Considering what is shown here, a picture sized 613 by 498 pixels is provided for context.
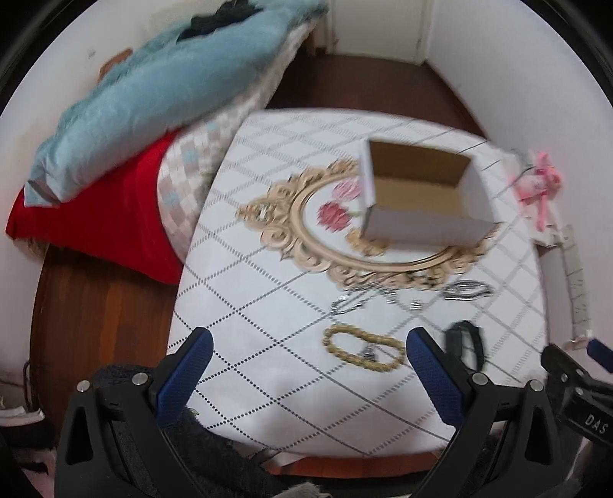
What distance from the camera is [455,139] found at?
0.374m

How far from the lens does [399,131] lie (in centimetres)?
38.0

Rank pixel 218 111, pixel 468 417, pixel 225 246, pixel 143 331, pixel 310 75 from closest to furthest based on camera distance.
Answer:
pixel 468 417
pixel 225 246
pixel 218 111
pixel 143 331
pixel 310 75

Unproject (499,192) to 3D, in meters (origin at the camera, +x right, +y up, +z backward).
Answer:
(0.356, 0.126, -0.318)

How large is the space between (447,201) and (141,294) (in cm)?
99.9

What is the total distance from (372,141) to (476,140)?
325 mm

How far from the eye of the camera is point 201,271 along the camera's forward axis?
287 mm

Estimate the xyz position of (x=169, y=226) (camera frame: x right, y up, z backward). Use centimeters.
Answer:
(-24.2, 5.8, -35.8)

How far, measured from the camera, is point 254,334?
254 millimetres

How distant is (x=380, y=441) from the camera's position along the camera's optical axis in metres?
0.196

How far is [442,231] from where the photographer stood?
0.253 metres

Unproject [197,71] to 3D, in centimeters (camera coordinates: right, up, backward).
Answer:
(-22.1, 37.5, -31.6)

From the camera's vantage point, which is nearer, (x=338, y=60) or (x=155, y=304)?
(x=155, y=304)

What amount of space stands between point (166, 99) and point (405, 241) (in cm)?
46.2

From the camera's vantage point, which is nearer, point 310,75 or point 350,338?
point 350,338

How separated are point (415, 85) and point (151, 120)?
1811 mm

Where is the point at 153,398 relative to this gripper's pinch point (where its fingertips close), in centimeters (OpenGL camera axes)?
(-5.1, -1.1, 7.5)

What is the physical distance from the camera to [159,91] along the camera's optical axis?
27.8 cm

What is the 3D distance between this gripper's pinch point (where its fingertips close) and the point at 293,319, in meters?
0.134

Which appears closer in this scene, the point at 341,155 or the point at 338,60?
the point at 341,155

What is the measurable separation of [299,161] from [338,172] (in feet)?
0.223

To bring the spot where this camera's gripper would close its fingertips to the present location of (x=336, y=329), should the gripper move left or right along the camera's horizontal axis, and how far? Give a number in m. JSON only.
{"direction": "right", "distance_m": 0.031}

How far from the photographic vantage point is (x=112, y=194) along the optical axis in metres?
0.325

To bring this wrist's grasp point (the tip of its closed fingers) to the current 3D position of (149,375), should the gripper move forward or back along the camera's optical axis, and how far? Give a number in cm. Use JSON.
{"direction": "back", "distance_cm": 6.6}

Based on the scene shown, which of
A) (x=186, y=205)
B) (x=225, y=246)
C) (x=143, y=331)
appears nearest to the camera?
(x=225, y=246)

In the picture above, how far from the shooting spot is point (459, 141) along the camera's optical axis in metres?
0.373

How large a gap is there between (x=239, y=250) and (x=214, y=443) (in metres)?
0.246
